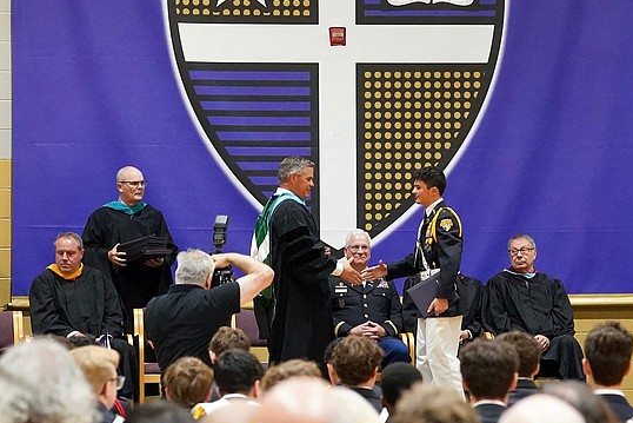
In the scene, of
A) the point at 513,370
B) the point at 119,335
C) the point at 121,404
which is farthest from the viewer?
the point at 119,335

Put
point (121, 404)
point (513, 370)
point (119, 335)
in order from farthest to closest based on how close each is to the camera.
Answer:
1. point (119, 335)
2. point (121, 404)
3. point (513, 370)

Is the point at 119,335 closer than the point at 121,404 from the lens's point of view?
No

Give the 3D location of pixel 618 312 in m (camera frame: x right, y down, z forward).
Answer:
(2.18, 0.73, 20.06)

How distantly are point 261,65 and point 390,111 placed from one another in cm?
98

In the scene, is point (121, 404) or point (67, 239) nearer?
point (121, 404)

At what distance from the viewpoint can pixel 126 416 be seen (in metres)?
6.26

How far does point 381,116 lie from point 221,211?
1.36 m

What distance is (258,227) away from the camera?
17268mm

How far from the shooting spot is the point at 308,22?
1992 cm

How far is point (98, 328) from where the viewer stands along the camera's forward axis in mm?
18266

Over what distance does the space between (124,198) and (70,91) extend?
0.97 metres

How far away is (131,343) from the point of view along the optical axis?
18.2 metres

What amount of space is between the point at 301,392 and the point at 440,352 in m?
12.7

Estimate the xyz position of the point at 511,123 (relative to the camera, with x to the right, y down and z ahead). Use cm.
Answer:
(140, -63, 2002)

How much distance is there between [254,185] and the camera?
1973 cm

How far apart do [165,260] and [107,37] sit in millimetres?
1776

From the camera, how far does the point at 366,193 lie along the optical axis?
19892mm

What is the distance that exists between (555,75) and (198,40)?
2582mm

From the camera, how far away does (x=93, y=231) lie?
19.0m

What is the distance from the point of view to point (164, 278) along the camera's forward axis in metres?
19.3

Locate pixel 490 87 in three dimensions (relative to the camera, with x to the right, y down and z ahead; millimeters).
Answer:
(1249, -889, 20037)
